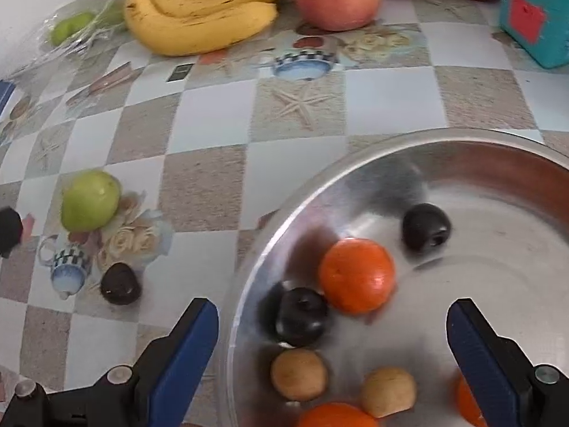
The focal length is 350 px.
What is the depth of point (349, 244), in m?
0.167
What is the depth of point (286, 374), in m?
0.150
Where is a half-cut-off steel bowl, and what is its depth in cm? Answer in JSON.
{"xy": [550, 257], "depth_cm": 17.3}
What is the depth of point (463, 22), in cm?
26.8
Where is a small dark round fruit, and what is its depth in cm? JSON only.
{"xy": [425, 225], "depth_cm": 17.4}
